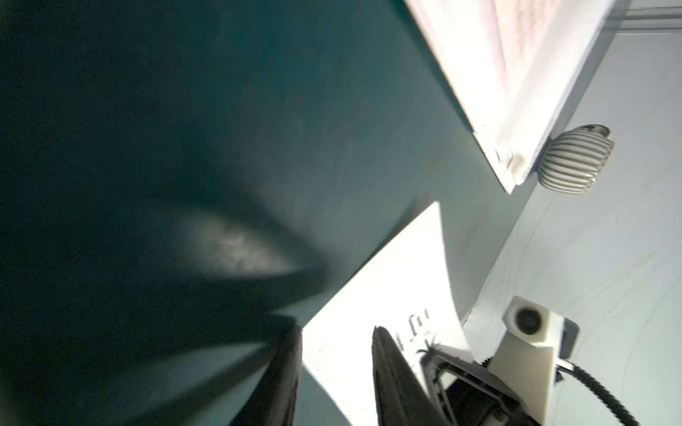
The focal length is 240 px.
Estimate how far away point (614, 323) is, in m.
0.529
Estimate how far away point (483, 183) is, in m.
0.205
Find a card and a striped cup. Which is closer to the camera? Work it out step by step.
Card: at (387, 288), depth ≈ 13.9 cm
Striped cup: at (568, 162), depth ≈ 41.2 cm
Compare the depths: 13.9 < 41.2
Answer: card
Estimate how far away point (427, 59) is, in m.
0.087
